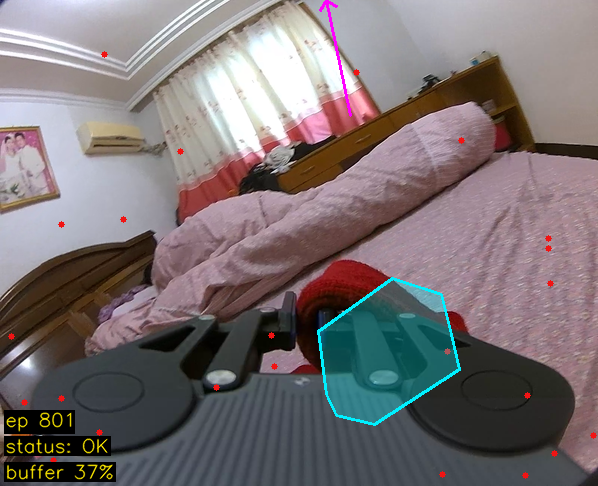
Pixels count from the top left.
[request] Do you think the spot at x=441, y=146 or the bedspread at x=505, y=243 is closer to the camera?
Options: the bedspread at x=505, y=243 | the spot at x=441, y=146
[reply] the bedspread at x=505, y=243
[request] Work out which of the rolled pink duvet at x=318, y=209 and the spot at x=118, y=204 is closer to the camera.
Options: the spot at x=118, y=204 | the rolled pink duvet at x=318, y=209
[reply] the rolled pink duvet at x=318, y=209
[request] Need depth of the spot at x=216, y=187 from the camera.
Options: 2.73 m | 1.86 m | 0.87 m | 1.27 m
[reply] 2.73 m
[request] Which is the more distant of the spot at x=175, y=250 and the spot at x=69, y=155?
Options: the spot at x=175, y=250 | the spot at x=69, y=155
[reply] the spot at x=69, y=155
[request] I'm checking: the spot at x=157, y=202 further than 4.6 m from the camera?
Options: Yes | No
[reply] No
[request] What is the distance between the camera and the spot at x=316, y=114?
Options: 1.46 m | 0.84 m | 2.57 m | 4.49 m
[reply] 2.57 m
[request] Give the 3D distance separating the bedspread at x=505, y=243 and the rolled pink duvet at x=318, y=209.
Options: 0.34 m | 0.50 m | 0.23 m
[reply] 0.50 m
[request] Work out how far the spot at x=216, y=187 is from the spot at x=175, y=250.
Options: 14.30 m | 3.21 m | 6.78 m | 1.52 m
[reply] 1.52 m
